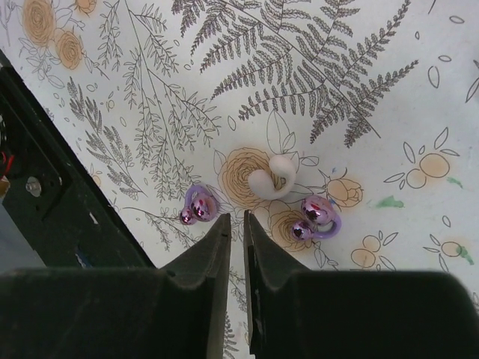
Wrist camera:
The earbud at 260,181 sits thirty-three millimetres from the gripper's fingertips.
